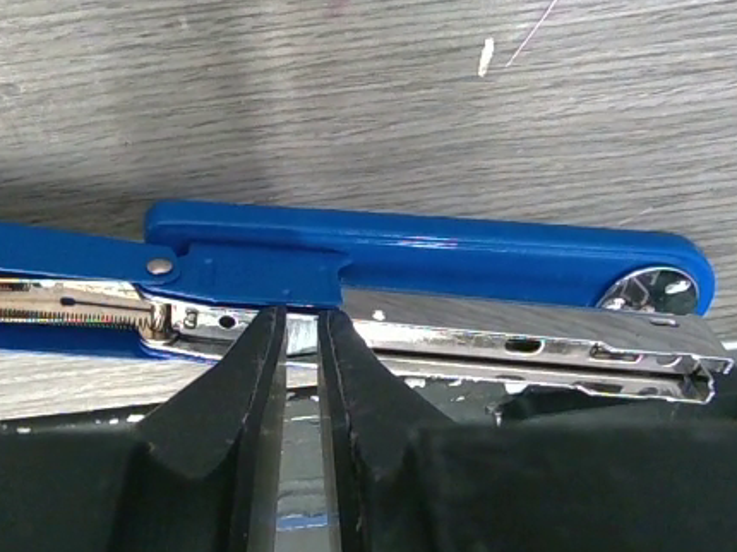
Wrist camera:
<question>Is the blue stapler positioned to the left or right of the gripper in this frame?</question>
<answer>right</answer>
